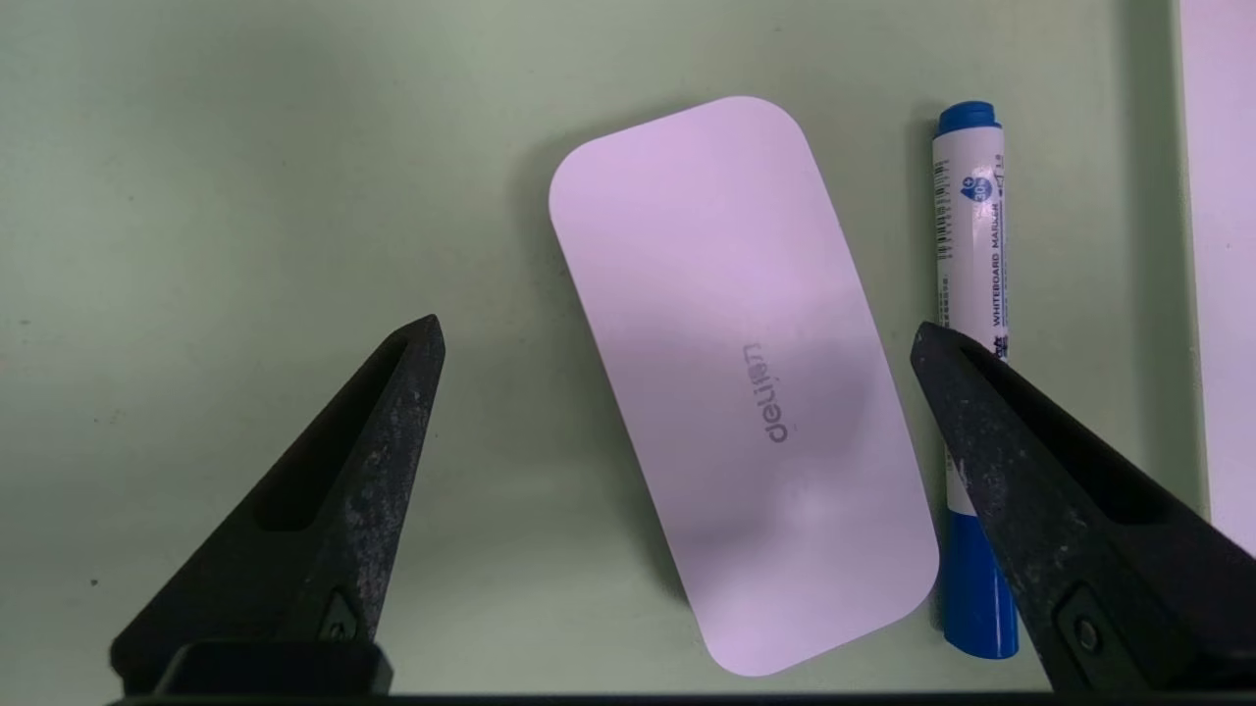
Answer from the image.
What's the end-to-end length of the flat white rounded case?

13.0 centimetres

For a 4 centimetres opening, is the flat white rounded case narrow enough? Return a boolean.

false

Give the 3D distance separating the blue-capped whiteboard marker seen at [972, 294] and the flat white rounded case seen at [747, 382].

7.0 centimetres

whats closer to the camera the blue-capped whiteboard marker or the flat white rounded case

the flat white rounded case

